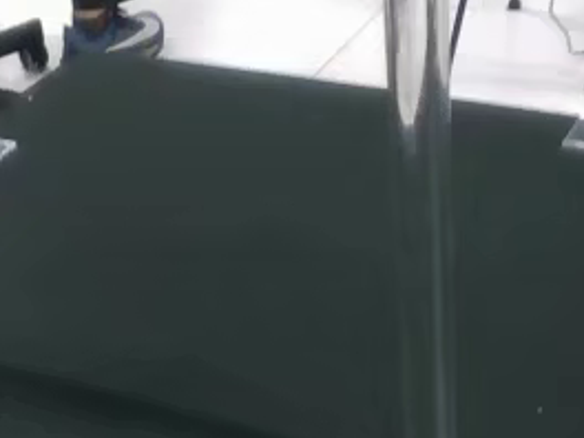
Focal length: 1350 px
Comparing how far point (295, 160) and point (257, 45) are from the camera, the farther is point (257, 45).
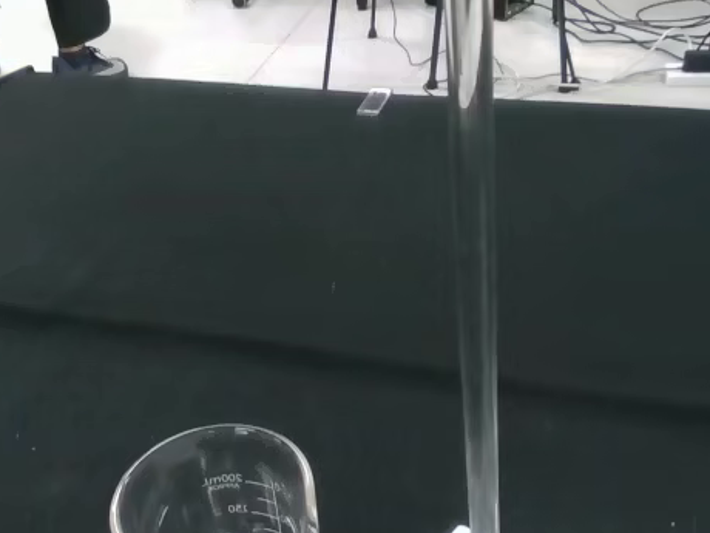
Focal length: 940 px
Comparing how far point (507, 149) and point (317, 81) are from the camera, the farther is point (317, 81).
